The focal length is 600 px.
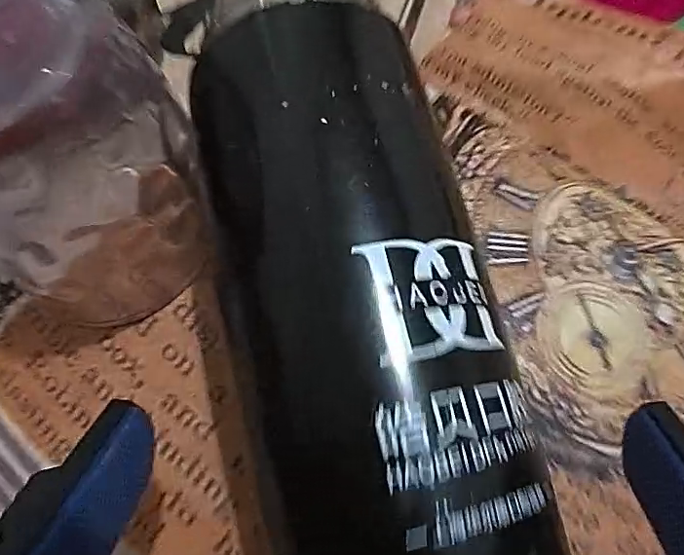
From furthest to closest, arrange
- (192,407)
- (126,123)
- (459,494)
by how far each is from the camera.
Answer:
1. (192,407)
2. (126,123)
3. (459,494)

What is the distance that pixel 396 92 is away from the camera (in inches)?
5.25

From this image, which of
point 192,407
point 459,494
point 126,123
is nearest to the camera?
point 459,494

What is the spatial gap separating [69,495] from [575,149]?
11.18 inches

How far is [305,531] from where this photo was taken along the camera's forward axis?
107mm

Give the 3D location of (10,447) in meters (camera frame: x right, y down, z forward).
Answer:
(-0.104, 0.054, 0.163)

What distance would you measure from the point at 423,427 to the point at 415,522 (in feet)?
0.056

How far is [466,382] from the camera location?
0.108m

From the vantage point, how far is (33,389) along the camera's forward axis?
169 millimetres

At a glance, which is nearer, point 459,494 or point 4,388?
point 459,494

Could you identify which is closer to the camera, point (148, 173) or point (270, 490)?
point (270, 490)

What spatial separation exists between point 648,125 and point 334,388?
0.875 ft

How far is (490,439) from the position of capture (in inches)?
4.13

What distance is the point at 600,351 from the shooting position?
169 mm

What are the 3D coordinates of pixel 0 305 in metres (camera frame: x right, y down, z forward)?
(-0.114, 0.010, 0.178)

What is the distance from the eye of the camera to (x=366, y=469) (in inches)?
4.04

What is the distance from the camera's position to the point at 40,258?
0.138 metres

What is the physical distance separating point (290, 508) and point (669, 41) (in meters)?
0.323

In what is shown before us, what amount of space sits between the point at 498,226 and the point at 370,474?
0.344 ft

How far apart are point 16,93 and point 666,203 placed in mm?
299

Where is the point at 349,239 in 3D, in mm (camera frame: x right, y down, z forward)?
(1, -7, 116)

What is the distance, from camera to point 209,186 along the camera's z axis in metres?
0.138

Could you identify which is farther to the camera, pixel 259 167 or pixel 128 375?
pixel 128 375
